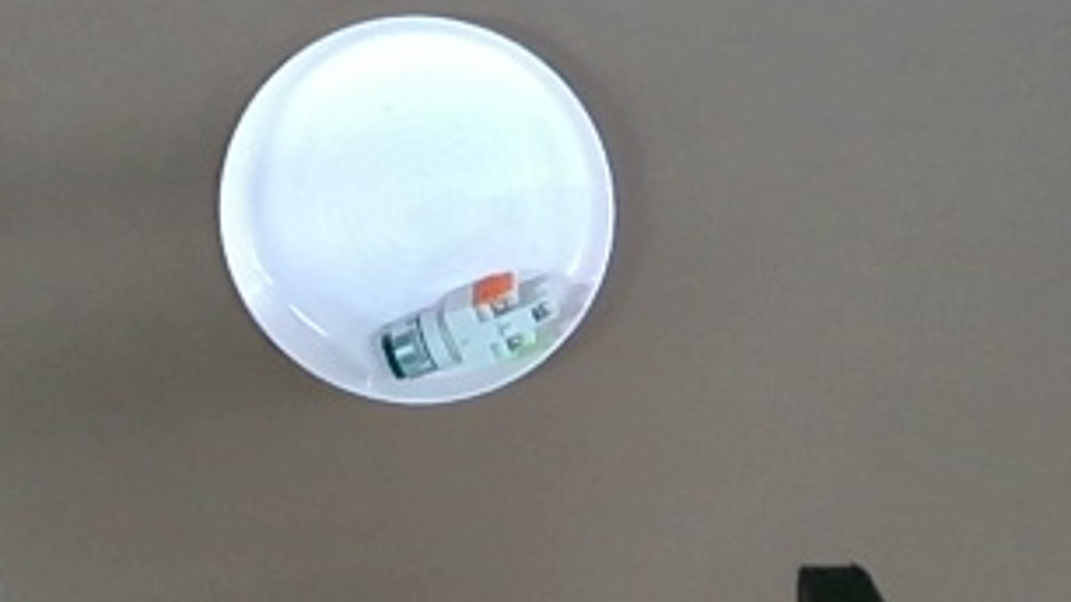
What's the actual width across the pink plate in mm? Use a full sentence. In reality, the pink plate is 185 millimeters wide.
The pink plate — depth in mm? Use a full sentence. The pink plate lies at roughly 642 millimeters from the camera.
